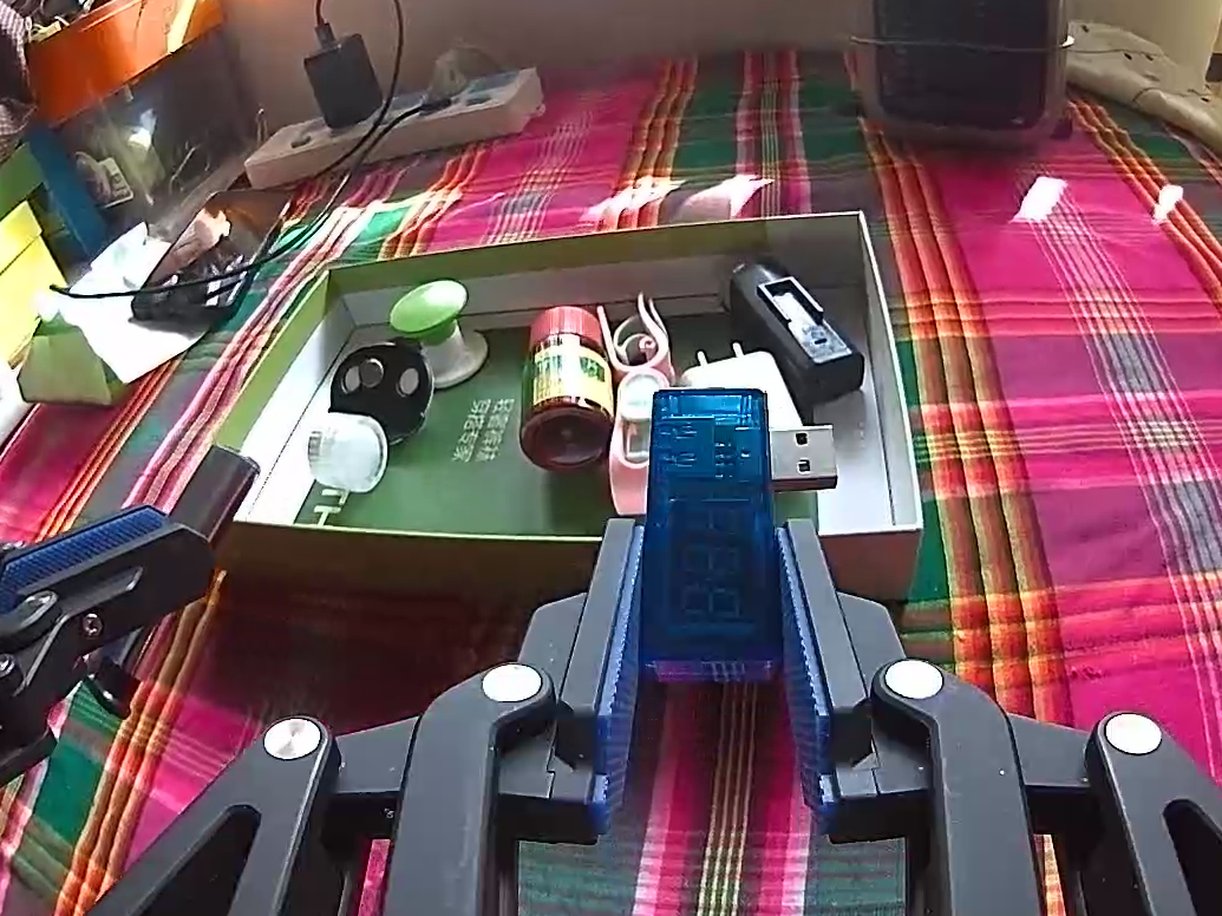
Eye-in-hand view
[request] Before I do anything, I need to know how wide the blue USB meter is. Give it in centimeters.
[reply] Best guess: 2.3 cm.
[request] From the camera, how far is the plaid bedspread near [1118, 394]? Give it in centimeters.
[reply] Approximately 23.4 cm.
